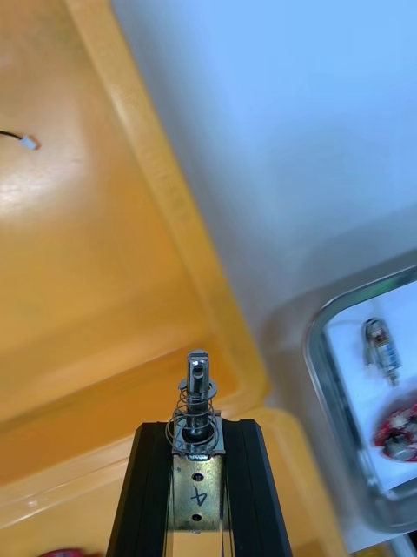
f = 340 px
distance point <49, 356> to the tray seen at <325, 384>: 21 cm
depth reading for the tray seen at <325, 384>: 25 cm
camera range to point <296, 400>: 29 cm
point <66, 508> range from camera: 30 cm
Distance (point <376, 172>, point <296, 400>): 19 cm
